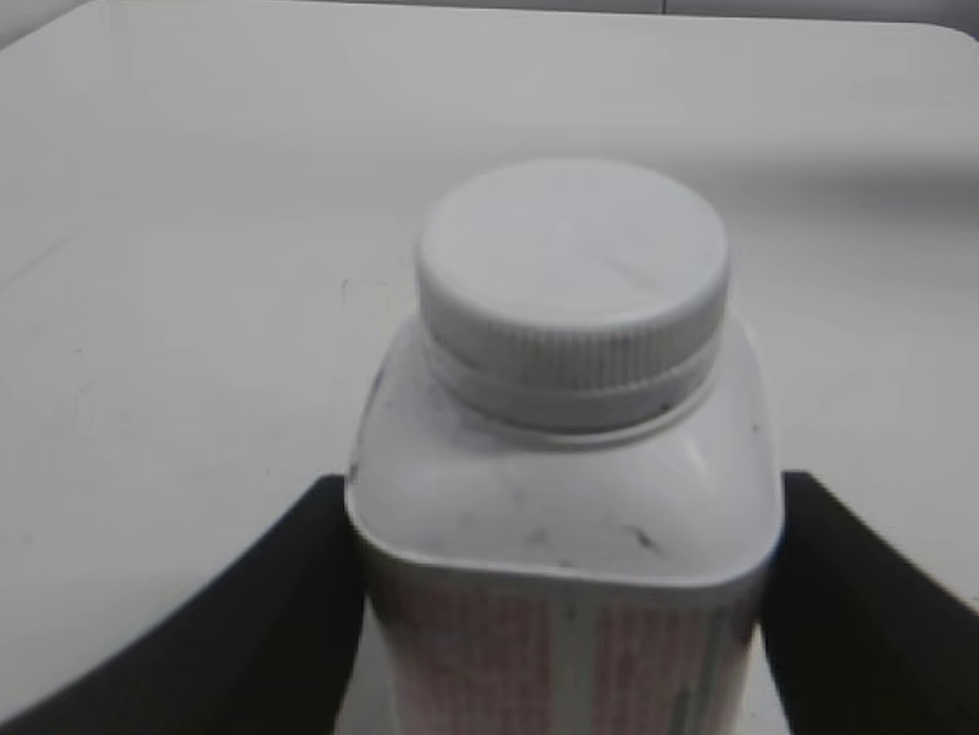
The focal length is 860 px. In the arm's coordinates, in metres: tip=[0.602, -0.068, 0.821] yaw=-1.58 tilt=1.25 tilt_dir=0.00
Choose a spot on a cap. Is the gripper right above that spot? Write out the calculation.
Cap: pixel (574, 289)
Spot straight below the gripper: (560, 513)
Error right in the image ≈ 0.002 m
Error up in the image ≈ -0.002 m
Image right, in the arm's axes = (cos(yaw), sin(yaw)) = (cos(-1.58), sin(-1.58)) = (-0.009, -1.000)
Image up, in the arm's axes = (-sin(yaw), cos(yaw)) = (1.000, -0.009)
Move = error right × image right + error up × image up = 0.002 × (-0.009, -1.000) + (-0.002) × (1.000, -0.009) = (-0.002, -0.002) m
New position = tip + move = (0.602, -0.068) + (-0.002, -0.002) = (0.600, -0.070) m
Distance to move = √((-0.002)² + (-0.002)²) = 0.003 m
Lined up (within 0.02 m)? 0.003 < 0.02, so yes
